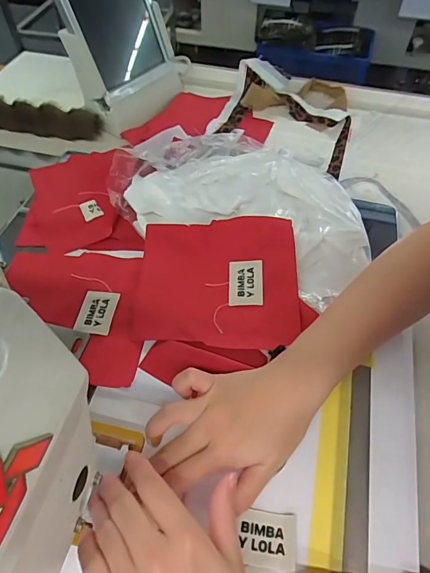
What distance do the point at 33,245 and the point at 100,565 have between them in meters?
0.336

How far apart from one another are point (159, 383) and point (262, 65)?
564mm

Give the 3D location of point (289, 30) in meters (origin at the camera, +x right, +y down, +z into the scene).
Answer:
(0.380, -1.311, 2.054)

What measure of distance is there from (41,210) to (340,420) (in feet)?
1.317

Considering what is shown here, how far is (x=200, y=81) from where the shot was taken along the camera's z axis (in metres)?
0.715

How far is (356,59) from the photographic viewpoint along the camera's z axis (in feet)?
7.190

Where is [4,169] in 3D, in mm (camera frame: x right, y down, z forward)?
(-292, -163, 561)

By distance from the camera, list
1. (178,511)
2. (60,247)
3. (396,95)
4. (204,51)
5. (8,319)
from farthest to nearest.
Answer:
(204,51), (396,95), (60,247), (178,511), (8,319)

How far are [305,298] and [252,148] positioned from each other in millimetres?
211

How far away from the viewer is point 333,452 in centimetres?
33.3

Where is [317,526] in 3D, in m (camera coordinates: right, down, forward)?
(0.077, 0.180, 0.304)

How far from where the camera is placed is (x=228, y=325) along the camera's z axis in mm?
395

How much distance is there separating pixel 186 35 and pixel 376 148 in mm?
2021

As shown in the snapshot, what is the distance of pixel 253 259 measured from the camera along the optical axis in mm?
424

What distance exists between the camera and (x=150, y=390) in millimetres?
362

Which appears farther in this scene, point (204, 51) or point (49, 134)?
point (204, 51)

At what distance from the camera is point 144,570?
223 millimetres

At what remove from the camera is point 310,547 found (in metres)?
0.296

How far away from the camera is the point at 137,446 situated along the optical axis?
315 mm

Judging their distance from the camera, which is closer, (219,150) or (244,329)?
(244,329)

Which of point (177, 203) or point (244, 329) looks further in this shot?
point (177, 203)

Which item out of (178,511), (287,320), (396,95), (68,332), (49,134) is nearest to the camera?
(178,511)

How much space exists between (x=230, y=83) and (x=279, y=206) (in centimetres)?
37.2
